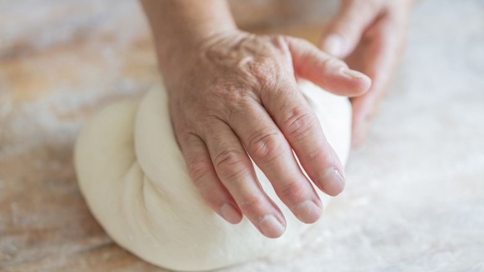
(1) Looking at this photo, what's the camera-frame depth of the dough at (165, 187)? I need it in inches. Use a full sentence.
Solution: In this image, the depth of the dough at (165, 187) is roughly 17.7 inches.
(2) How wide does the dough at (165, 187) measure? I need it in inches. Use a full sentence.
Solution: The physical width of the dough at (165, 187) comes out to 6.7 inches.
